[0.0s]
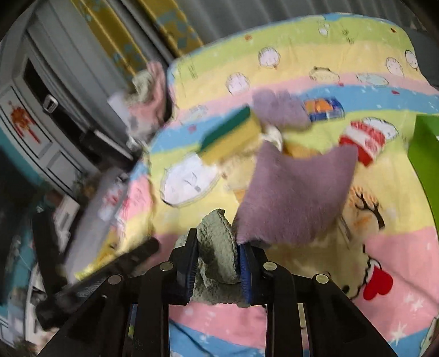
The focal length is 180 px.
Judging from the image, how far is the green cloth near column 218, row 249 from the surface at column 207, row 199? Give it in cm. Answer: 18.4
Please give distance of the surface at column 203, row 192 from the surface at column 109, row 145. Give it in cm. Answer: 122.1
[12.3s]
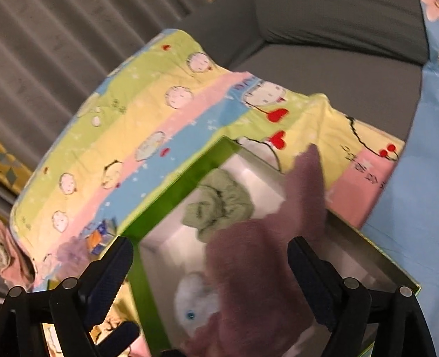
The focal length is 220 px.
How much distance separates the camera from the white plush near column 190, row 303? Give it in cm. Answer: 16.8
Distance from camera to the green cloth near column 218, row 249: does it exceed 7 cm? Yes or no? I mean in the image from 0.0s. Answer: Yes.
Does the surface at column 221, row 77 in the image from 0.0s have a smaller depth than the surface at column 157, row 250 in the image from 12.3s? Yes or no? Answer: No.
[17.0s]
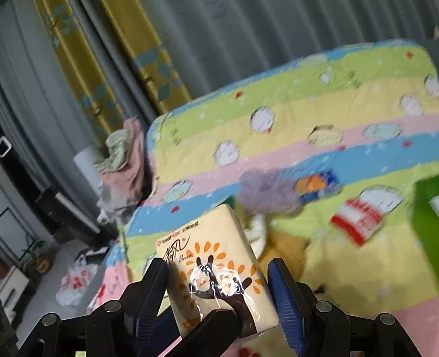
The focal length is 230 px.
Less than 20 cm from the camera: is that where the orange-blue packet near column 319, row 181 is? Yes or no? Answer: No.
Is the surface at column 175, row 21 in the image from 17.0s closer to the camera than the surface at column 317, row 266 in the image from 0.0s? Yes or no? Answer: No.
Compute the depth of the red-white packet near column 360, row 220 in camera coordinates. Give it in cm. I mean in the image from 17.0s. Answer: 24.6
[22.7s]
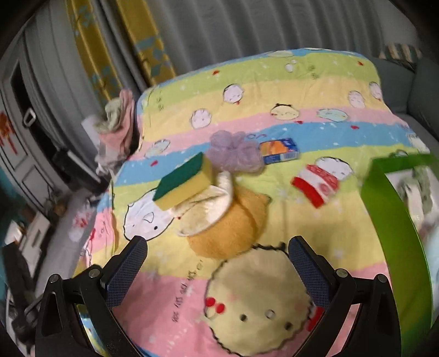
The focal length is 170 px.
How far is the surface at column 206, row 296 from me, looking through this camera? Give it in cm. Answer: 18.4
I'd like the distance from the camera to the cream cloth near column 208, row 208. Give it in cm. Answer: 24.4
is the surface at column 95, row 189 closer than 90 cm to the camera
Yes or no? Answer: No.
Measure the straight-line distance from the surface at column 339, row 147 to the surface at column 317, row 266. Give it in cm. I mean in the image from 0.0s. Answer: 14.0
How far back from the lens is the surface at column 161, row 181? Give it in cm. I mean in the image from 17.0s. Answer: 74.2
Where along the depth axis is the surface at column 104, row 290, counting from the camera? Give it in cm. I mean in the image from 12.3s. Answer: 7.1
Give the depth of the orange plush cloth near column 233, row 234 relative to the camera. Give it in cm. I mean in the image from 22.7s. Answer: 21.1
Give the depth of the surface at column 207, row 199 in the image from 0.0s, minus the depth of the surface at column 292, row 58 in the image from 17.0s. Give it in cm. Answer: -63.3
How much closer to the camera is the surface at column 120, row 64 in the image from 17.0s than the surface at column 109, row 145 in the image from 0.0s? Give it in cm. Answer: 17.5
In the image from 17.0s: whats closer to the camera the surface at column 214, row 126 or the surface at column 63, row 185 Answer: surface at column 214, row 126
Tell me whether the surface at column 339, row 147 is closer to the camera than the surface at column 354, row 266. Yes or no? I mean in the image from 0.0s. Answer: No.
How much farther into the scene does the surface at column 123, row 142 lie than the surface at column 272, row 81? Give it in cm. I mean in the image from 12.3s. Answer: 13.5
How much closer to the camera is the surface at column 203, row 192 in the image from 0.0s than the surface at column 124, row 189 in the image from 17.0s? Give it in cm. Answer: 43.1
